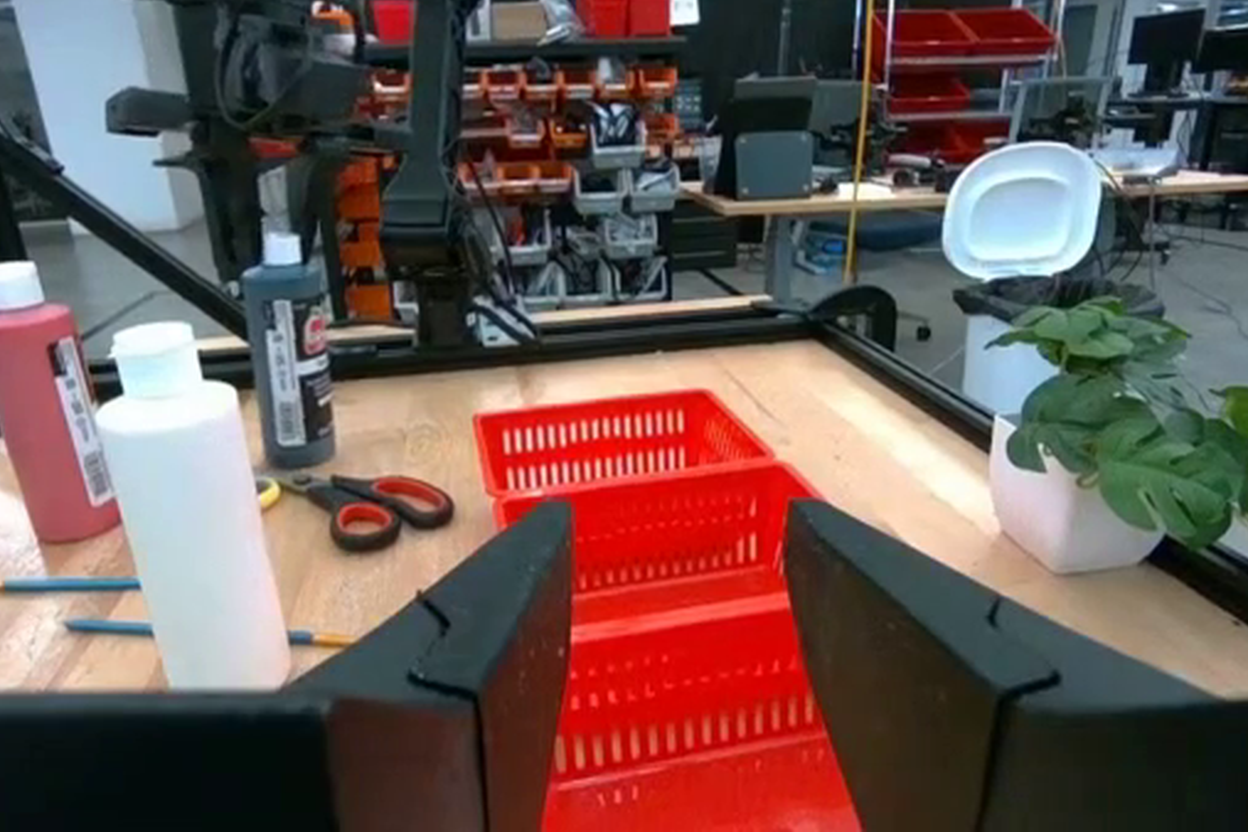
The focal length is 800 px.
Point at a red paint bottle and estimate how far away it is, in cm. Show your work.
Position in the image: (23, 331)
Endpoints: (4, 263), (81, 538)
Apparent span = sqrt((81 - 4)**2 + (538 - 263)**2) = 286 px
Actual span ~ 16.4 cm
Distance from the camera = focal length * actual span / apparent span = 800 * 16.4 / 286 = 45.9 cm
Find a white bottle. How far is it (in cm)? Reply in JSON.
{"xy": [171, 429], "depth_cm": 28.8}
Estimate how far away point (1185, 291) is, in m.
3.776
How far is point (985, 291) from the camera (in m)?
2.010
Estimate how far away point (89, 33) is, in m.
3.972
